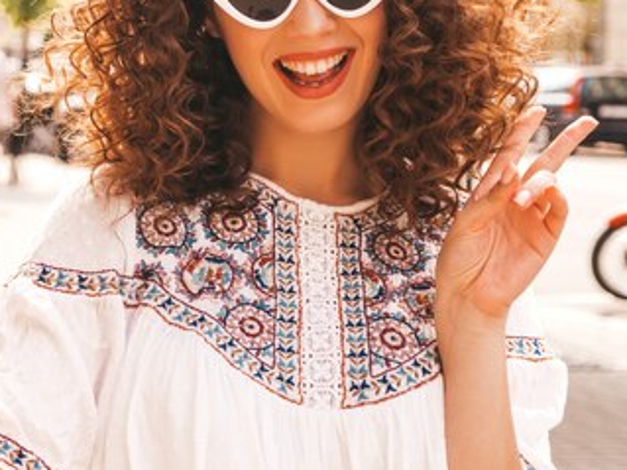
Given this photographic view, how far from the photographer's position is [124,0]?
2197mm

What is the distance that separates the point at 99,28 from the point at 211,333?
1.60ft

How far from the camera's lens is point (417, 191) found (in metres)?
2.17

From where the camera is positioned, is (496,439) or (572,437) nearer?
(496,439)

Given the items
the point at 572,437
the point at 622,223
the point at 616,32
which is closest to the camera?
the point at 572,437

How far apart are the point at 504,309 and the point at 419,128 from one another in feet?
0.91

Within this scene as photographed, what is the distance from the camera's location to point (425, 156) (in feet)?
7.14

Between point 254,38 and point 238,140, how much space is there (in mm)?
165

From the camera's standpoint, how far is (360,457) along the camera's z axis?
1982mm

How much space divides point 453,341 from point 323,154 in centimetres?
30

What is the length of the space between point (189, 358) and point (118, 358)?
0.27 feet

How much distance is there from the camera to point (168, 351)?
196cm

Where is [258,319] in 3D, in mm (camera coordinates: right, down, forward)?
(-67, 102, 2048)

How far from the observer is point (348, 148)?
221cm

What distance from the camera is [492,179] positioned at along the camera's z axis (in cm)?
209

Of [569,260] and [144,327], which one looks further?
[569,260]

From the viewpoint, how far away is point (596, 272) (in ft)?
39.0

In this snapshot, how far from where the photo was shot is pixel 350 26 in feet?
6.82

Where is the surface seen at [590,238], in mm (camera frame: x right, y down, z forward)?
(2587, 35, 16077)

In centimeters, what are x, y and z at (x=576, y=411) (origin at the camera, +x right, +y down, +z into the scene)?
(127, 86, 833)

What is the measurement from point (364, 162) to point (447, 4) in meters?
0.23

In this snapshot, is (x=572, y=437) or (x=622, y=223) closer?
(x=572, y=437)

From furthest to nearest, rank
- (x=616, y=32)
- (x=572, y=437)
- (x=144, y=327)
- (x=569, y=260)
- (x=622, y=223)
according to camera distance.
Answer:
(x=616, y=32)
(x=569, y=260)
(x=622, y=223)
(x=572, y=437)
(x=144, y=327)
